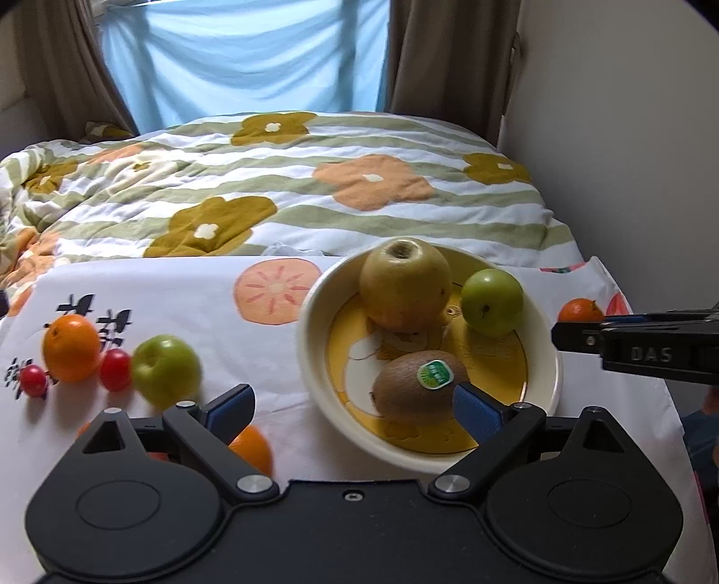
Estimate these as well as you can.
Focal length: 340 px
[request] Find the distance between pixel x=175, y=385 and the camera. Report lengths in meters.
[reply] Roughly 0.194 m from the viewpoint.
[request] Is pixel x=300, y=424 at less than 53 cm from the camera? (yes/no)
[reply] Yes
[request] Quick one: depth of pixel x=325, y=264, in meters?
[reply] Around 0.322 m.
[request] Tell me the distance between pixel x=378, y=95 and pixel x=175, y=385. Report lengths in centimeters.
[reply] About 148.7 cm.
